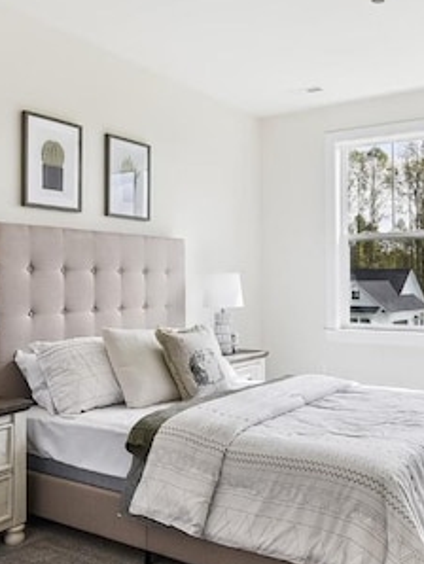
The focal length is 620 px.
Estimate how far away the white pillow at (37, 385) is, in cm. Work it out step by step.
Opposite edges: (21, 349), (44, 409)
True size ≈ 32.5 cm
Size in pixels = sqrt((44 - 21)^2 + (409 - 349)^2) = 64 px
Depth = focal length * true size / size in pixels = 620 * 32.5 / 64 = 314.8 cm
